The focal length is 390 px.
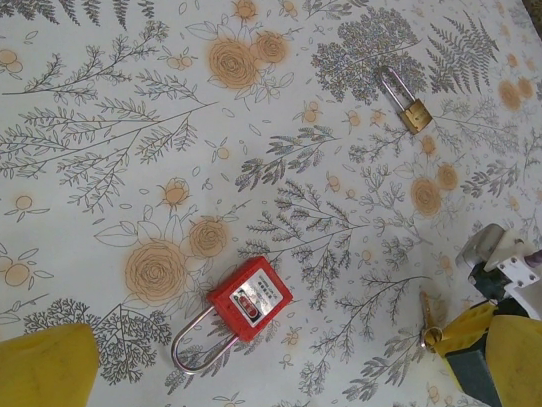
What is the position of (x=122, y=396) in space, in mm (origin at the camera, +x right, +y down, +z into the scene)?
(-89, 116, 237)

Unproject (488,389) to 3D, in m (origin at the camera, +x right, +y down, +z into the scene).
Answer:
(0.159, 0.136, 0.281)

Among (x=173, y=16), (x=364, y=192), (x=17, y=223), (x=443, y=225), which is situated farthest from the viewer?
(x=443, y=225)

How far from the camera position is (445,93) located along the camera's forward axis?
1.381ft

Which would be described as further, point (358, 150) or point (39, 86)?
point (358, 150)

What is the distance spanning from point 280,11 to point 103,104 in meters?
0.18

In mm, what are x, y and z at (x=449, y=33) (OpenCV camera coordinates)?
(211, -200, 447)

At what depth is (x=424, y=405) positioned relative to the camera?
328 millimetres

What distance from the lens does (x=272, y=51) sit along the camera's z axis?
33.4cm

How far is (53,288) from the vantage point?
0.23 m

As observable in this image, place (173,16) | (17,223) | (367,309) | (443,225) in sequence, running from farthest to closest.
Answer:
(443,225) > (367,309) > (173,16) > (17,223)

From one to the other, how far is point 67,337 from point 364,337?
0.27m

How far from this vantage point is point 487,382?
278 millimetres

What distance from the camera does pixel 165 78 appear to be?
28.8cm

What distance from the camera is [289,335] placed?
0.29 meters

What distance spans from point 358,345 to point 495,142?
29.5 centimetres

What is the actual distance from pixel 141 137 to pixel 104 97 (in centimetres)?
3.6

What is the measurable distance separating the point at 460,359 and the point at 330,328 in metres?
0.10

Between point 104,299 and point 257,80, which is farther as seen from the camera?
point 257,80

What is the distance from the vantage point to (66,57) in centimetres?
26.2

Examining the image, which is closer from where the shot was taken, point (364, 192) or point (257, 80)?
point (257, 80)

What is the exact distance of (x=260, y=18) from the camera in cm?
33.6

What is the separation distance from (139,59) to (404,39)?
281 mm
